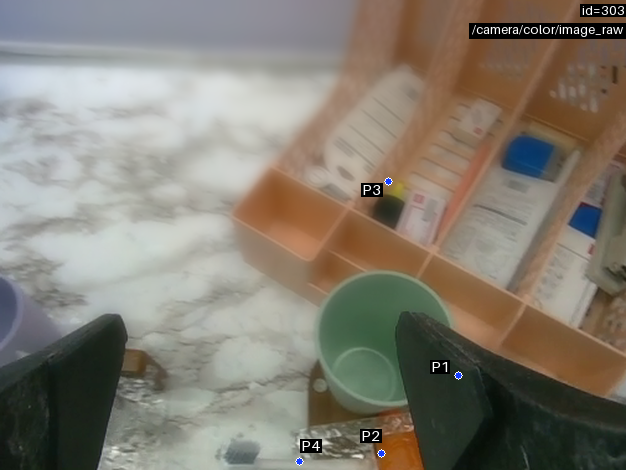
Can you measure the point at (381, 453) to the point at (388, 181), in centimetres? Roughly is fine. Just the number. 29
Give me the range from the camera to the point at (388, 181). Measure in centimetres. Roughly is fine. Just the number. 52
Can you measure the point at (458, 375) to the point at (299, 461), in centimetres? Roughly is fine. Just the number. 23
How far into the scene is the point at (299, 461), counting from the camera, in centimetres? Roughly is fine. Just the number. 30
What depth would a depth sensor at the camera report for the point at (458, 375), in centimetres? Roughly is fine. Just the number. 10
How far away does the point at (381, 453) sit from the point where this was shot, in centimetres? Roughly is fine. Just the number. 31
